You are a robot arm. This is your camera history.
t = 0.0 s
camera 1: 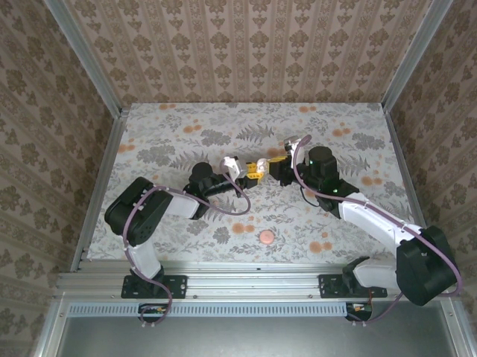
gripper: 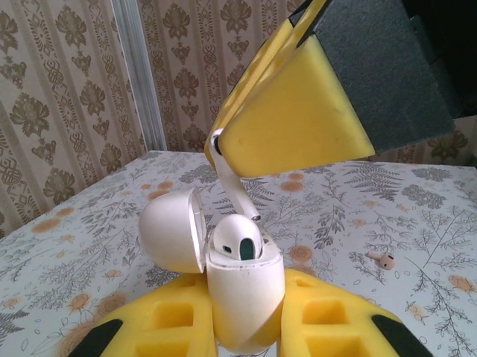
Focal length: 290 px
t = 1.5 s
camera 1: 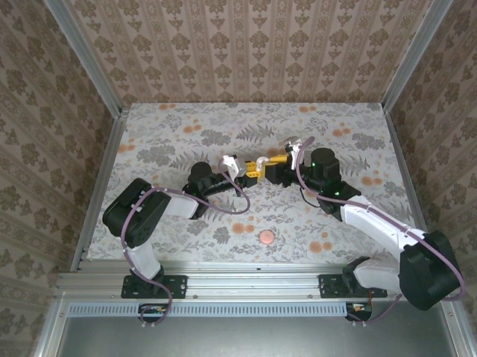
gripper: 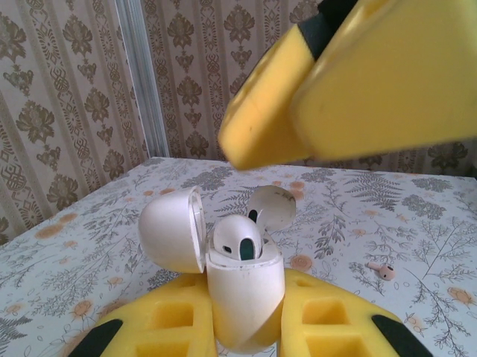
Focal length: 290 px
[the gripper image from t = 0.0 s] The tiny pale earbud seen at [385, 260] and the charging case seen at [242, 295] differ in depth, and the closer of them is the charging case.
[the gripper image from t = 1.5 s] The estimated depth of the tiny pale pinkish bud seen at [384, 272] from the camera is 0.319 m.
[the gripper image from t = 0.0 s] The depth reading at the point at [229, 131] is 0.082 m.
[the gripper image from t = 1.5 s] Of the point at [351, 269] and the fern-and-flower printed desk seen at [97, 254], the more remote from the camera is the fern-and-flower printed desk seen at [97, 254].
